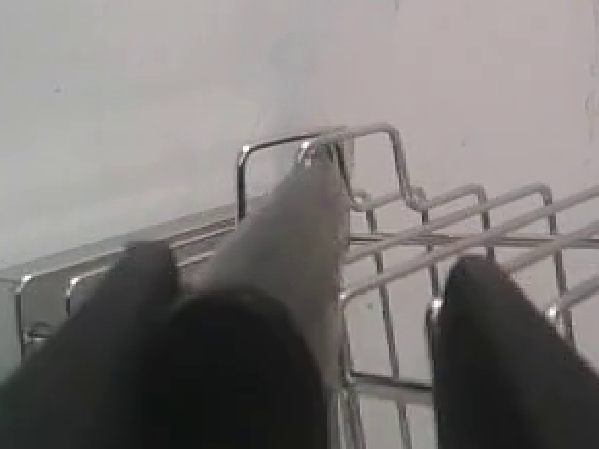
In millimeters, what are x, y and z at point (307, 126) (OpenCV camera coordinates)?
(2, -30, 311)

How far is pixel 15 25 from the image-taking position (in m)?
0.238

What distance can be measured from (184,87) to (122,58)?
2.1 cm

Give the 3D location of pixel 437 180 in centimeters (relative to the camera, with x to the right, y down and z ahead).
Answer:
(4.9, -1.6, 36.0)

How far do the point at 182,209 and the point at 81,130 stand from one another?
0.123 feet

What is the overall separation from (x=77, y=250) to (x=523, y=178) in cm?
21.2

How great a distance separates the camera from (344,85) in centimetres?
32.2

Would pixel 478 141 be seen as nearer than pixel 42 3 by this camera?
No

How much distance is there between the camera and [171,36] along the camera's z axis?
10.67 inches

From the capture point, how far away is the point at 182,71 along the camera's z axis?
27.4 centimetres

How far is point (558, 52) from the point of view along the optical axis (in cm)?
42.4

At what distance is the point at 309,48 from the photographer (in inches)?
12.21

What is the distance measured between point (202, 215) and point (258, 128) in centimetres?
3.4

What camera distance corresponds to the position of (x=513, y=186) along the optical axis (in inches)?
15.62

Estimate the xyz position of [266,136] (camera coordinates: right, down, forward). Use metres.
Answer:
(-0.010, -0.026, 0.298)

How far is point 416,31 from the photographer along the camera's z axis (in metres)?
0.350

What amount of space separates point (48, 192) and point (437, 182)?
0.159m

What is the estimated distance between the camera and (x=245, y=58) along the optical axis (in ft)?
0.954

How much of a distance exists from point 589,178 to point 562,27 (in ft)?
0.221
